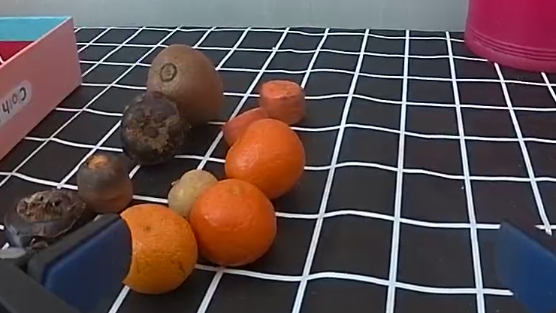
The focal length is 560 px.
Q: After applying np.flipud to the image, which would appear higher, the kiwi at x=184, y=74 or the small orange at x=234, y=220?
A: The small orange
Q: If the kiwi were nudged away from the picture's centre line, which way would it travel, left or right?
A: Left
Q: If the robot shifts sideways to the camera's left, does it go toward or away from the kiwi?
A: Toward
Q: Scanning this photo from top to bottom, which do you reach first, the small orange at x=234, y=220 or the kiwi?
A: The kiwi
